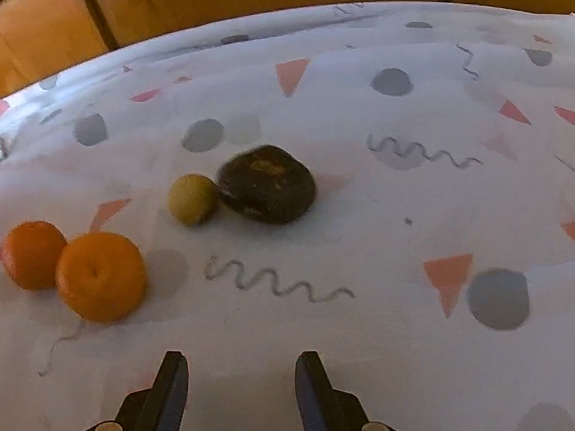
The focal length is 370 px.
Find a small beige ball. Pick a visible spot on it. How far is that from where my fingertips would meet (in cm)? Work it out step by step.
Where the fingertips would meet: pixel (243, 364), depth ≈ 12.9 cm
Small beige ball: pixel (193, 195), depth ≈ 17.9 cm
Ahead = object depth - fingertip depth = 17.9 - 12.9 = 5.0 cm
Right of the fingertips ≈ -2.4 cm
Down from the fingertips ≈ -7.0 cm
Total distance = √(ahead² + right² + down²) = √(5.0² + (-2.4)² + (-7.0)²) = 8.9 cm
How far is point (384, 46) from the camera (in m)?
0.214
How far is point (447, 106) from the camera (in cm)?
20.0
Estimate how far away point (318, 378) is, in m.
0.099
